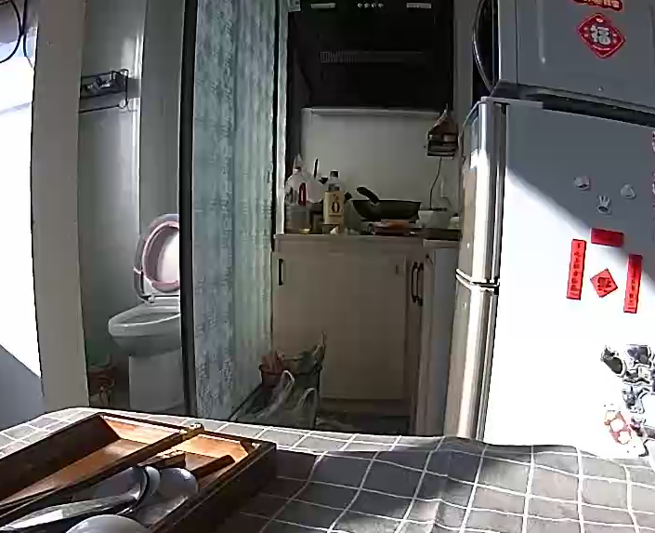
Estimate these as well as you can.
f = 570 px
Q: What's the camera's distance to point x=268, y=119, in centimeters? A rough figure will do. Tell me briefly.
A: Point x=268, y=119 sits 225 centimeters from the camera.
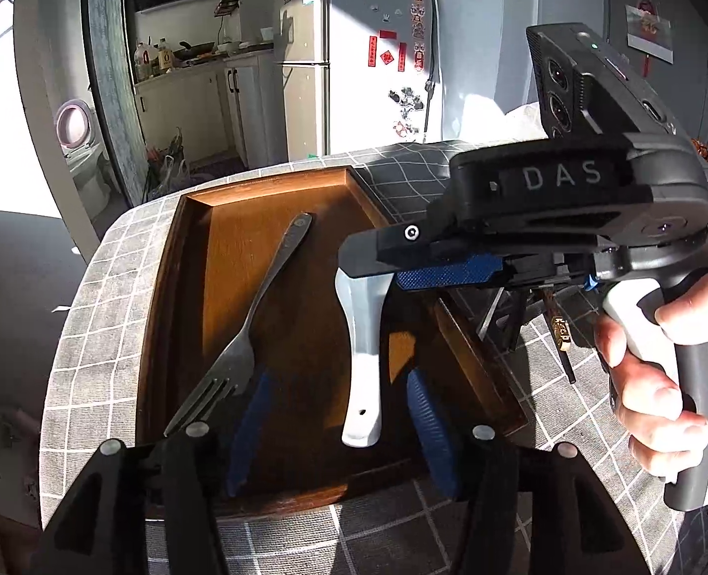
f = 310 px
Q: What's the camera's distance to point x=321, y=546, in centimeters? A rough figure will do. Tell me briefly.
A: Point x=321, y=546 sits 10 centimeters from the camera.
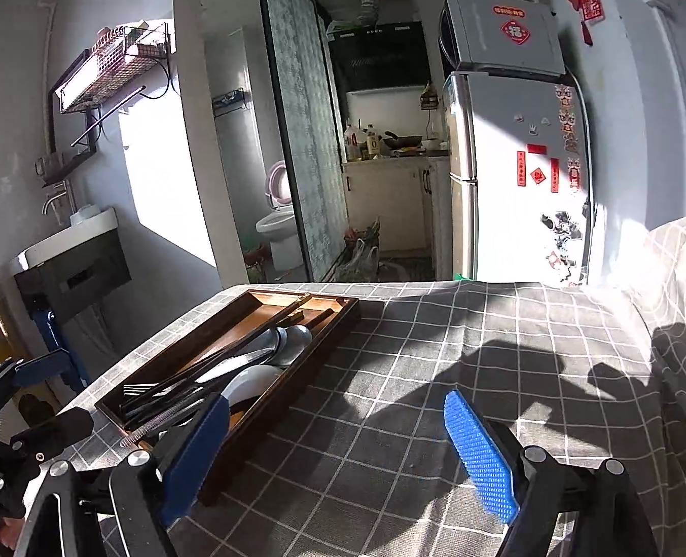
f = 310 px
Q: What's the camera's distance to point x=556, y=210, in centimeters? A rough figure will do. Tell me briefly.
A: Point x=556, y=210 sits 72 centimeters from the camera.
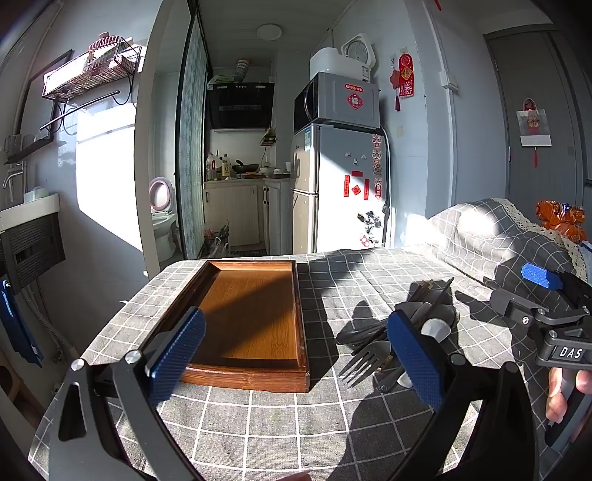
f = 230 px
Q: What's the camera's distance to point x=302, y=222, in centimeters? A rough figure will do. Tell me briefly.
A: Point x=302, y=222 sits 109 centimeters from the camera.
